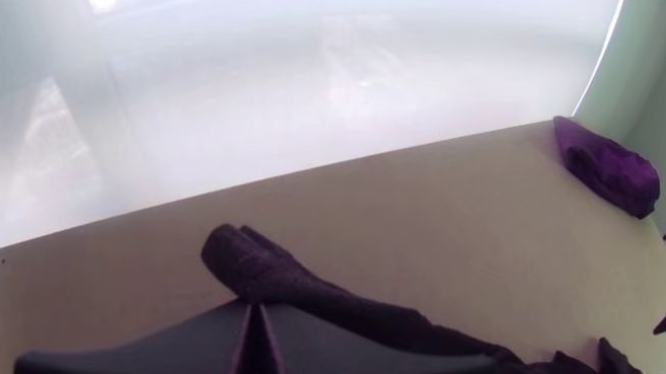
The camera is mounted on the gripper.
Between the spot at pixel (530, 344) and the spot at pixel (204, 191), what's closest to the camera? Answer: spot at pixel (530, 344)
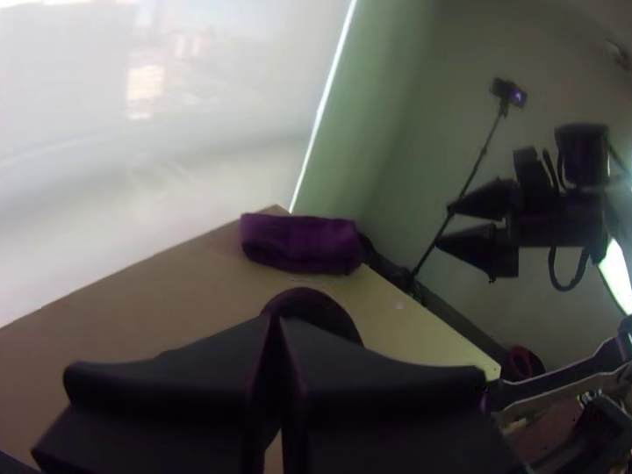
Between the spot at pixel (238, 211) and the spot at pixel (340, 206), what's closest to the camera? Answer: spot at pixel (238, 211)
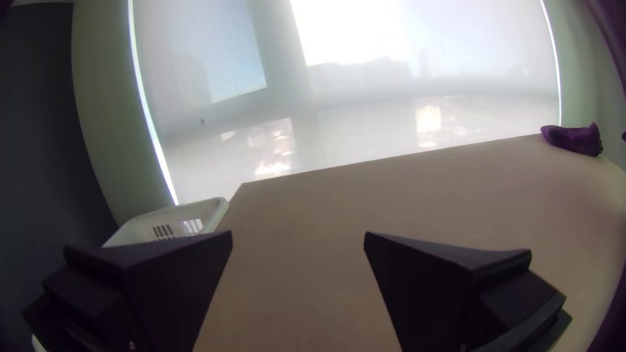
Between the spot at pixel (383, 317) and the spot at pixel (423, 205), what's closest to the camera? Answer: spot at pixel (383, 317)
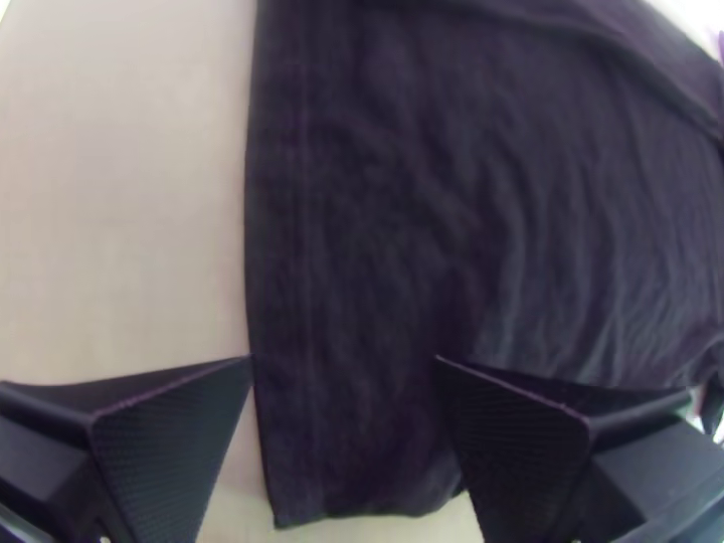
Between the spot at pixel (499, 476) and the spot at pixel (112, 222), what's closest to the camera? Answer: spot at pixel (499, 476)
